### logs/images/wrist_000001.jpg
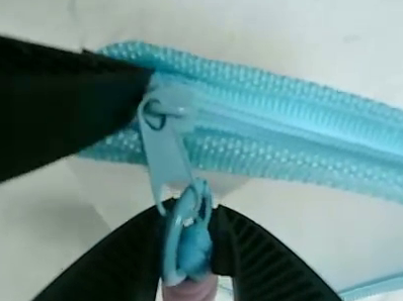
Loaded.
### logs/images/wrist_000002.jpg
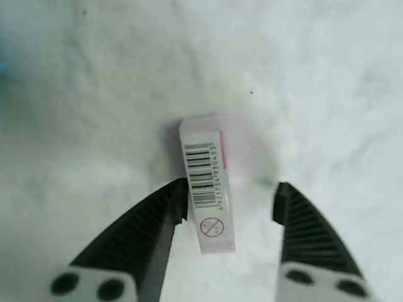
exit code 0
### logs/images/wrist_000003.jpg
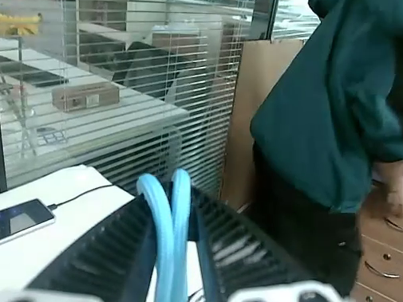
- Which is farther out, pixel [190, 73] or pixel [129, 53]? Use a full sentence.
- Between pixel [190, 73] and pixel [129, 53], the more distant from the lens is pixel [190, 73].
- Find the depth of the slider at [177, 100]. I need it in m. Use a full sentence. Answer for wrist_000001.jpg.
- As far as I can tell, the slider at [177, 100] is 0.141 meters from the camera.
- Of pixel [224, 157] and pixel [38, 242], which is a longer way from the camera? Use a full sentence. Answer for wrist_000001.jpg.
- Comparing pixel [224, 157] with pixel [38, 242], the object at greater depth is pixel [38, 242].
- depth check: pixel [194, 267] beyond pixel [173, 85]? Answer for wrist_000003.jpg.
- no
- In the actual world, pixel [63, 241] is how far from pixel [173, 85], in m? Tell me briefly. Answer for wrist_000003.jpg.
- distance from pixel [63, 241] to pixel [173, 85] is roughly 0.587 meters
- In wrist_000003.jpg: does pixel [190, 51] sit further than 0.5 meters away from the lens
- yes
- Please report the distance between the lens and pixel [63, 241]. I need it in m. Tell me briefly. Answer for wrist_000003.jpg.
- The distance from the camera to pixel [63, 241] is 0.591 meters.
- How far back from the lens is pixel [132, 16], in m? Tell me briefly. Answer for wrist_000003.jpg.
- Looking through the camera, pixel [132, 16] is about 0.841 meters away.
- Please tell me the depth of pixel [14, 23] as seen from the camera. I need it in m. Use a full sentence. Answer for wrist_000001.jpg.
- The estimated depth of pixel [14, 23] from the camera is 0.297 meters.
